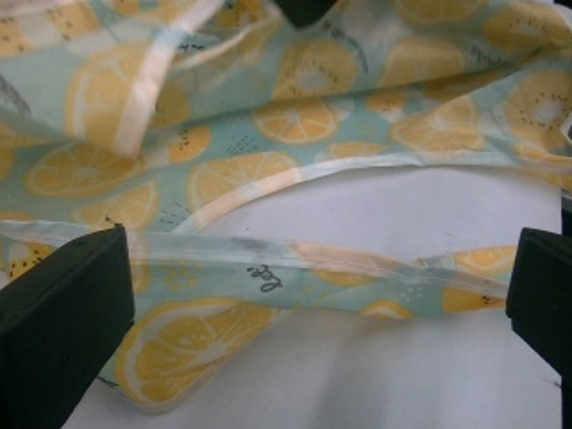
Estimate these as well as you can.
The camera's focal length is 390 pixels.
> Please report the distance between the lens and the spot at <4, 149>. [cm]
17 cm
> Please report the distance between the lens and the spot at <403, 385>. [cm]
13 cm
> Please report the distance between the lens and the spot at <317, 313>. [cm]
14 cm
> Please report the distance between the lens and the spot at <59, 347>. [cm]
6 cm
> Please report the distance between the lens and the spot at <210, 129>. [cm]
20 cm
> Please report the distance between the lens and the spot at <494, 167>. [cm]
20 cm
